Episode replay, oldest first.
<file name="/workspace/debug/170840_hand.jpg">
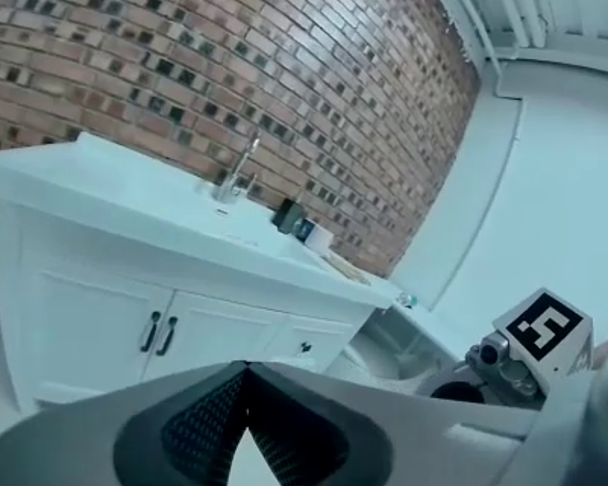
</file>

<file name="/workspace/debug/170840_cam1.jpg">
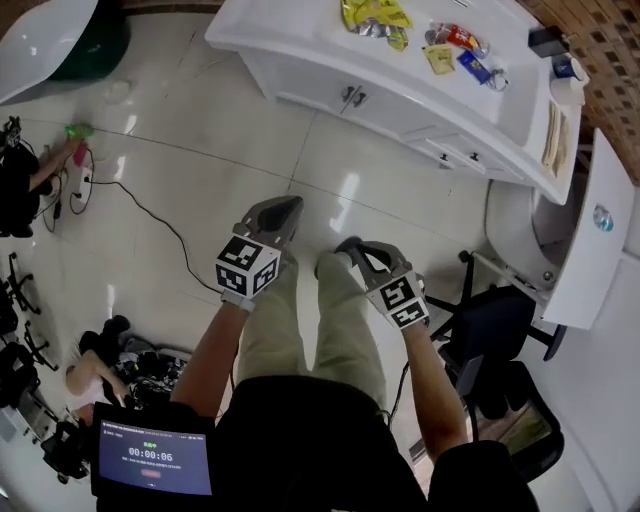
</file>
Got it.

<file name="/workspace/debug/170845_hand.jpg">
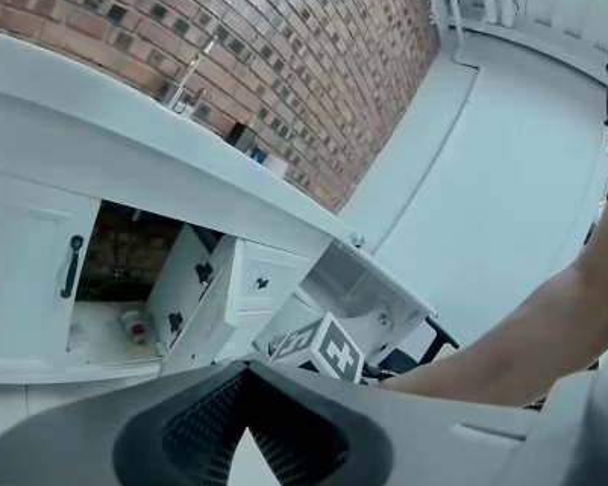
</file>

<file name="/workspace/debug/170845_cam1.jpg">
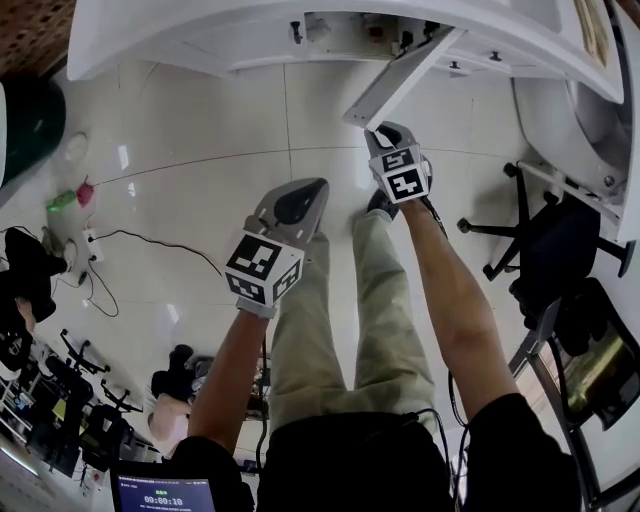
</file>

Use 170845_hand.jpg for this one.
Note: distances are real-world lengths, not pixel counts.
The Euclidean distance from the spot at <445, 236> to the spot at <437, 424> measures 1602 mm.
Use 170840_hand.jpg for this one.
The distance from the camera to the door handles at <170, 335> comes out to 393 mm.
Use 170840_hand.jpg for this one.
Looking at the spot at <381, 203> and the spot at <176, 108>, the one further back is the spot at <381, 203>.
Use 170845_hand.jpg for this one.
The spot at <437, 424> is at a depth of 53 mm.
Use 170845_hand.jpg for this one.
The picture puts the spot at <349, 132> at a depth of 1302 mm.
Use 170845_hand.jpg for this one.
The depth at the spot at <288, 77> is 829 mm.
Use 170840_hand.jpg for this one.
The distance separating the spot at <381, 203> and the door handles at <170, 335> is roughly 1256 mm.
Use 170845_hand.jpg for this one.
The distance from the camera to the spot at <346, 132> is 1285 mm.
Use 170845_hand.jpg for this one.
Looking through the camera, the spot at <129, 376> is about 432 mm away.
